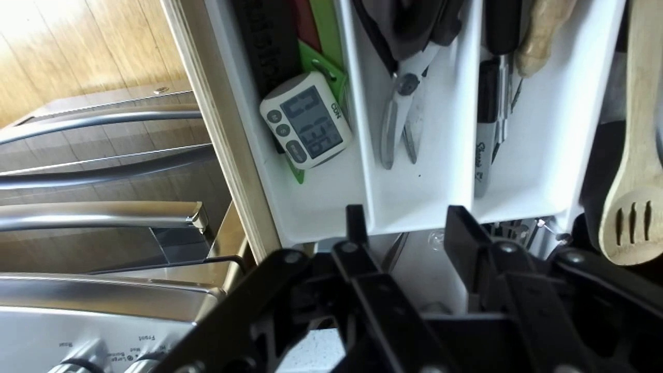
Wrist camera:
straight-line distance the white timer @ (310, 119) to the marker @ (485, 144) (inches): 6
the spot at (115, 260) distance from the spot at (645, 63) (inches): 21
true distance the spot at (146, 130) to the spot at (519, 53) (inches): 42
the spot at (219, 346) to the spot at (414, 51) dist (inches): 10
